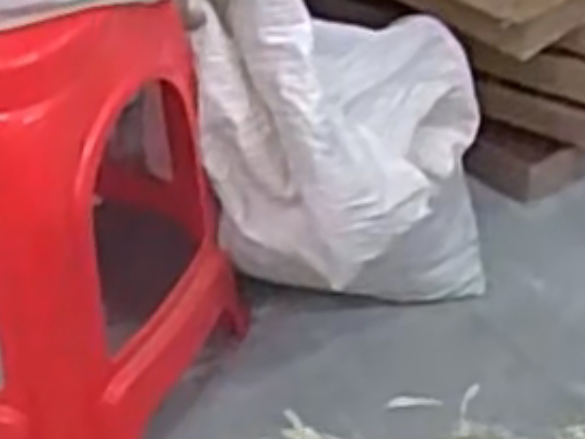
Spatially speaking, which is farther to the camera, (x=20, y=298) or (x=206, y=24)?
(x=206, y=24)

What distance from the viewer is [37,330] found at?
1160 millimetres

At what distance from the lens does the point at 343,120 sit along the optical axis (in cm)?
134.8

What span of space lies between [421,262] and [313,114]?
11.49 inches

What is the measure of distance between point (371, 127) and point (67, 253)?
1.181 ft

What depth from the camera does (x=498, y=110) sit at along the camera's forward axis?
160.0 cm

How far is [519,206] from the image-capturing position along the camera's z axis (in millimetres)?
1611

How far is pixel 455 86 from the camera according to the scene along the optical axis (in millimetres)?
1375

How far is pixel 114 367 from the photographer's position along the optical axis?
3.952 feet

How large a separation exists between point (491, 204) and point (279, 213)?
34.7 cm

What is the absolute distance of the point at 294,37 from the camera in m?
1.249

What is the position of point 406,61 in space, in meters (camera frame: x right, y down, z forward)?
(0.112, -0.157, 1.409)

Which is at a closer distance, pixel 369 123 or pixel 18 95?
pixel 18 95

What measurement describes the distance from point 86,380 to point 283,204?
27.2cm

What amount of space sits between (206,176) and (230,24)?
16.4cm

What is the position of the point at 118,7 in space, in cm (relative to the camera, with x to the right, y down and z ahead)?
(-13.9, -16.9, 112.4)

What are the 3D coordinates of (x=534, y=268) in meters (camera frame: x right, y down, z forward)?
(0.260, 0.053, 1.533)

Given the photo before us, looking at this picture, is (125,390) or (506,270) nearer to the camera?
(125,390)

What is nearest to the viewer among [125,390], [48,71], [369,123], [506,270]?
[48,71]

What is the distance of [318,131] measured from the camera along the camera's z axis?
1264 mm

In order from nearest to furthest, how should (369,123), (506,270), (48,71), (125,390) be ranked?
(48,71), (125,390), (369,123), (506,270)

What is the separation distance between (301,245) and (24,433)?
320mm

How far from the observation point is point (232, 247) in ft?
4.541
